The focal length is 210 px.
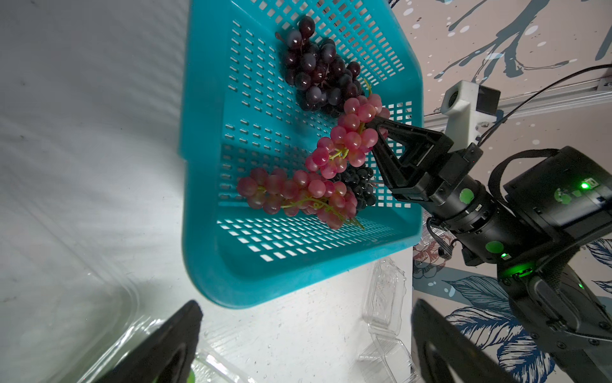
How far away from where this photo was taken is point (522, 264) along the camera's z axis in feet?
0.683

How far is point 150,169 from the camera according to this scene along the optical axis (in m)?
0.162

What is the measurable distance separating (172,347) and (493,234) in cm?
28.1

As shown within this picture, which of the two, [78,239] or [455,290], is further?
[455,290]

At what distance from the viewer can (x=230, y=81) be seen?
20.8cm

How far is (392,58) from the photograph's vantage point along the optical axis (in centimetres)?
30.8

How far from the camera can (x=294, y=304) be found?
0.898 feet

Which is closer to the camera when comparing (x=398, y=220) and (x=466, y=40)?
(x=398, y=220)

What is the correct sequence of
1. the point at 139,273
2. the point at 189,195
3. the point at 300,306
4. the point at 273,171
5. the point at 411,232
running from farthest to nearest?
the point at 411,232 > the point at 300,306 > the point at 273,171 > the point at 139,273 > the point at 189,195

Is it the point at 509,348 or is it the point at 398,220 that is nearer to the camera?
the point at 398,220

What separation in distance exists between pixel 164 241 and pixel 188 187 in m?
0.111

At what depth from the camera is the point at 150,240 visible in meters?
0.161

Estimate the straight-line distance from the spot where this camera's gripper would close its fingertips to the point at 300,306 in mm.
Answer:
210

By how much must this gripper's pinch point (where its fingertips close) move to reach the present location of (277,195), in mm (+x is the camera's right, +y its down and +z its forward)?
(-28, -42, 119)

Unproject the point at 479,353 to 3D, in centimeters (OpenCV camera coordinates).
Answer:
(5.3, 4.7, 6.5)

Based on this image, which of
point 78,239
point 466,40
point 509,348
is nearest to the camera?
point 78,239

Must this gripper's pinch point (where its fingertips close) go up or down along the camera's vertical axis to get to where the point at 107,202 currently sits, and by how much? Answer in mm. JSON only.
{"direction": "up", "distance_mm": 41}

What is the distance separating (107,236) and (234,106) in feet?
0.458

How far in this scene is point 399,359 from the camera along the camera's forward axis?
0.553m

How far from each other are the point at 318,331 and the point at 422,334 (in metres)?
0.265

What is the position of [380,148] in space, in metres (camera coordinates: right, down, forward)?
(0.085, -0.040, 0.241)

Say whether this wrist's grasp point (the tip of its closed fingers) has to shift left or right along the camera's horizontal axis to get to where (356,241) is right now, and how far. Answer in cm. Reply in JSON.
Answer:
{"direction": "right", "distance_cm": 5.1}

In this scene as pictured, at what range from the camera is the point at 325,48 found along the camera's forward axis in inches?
9.61

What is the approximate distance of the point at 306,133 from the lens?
28.9 centimetres

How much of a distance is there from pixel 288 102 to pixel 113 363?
265 millimetres

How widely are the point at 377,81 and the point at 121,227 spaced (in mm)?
372

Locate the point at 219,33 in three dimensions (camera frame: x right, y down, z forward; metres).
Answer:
(-0.038, -0.065, 0.096)
